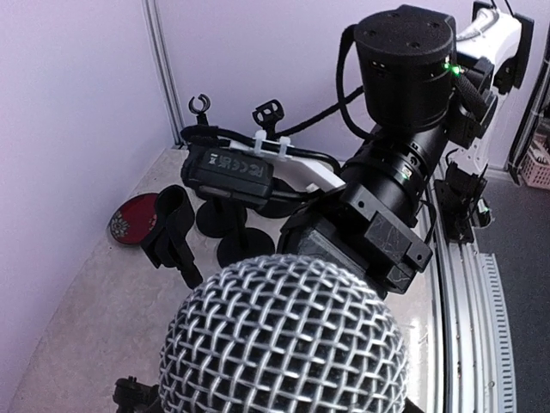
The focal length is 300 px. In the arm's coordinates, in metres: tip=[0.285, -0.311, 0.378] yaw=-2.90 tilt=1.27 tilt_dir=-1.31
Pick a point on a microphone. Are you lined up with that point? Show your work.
Microphone: at (281, 333)
Where the gripper would land if it went straight down: below the image
Gap right in the image ≈ 0.004 m
Gap up in the image ≈ -0.009 m, after correcting for the viewing angle (in raw pixels, the point is above the landing spot)
Image right, in the arm's axes = (cos(yaw), sin(yaw)) = (cos(-2.90), sin(-2.90)) = (-0.971, -0.239)
Image up, in the arm's axes = (-sin(yaw), cos(yaw)) = (0.239, -0.971)
Move = gap right × image right + gap up × image up = 0.004 × (-0.971, -0.239) + (-0.009) × (0.239, -0.971) = (-0.006, 0.008) m
Goal = tip + move = (0.285, -0.311) + (-0.006, 0.008) = (0.279, -0.303) m
Distance to move = √((-0.006)² + 0.008²) = 0.010 m
Lined up (within 0.02 m)? 0.010 < 0.02, so yes
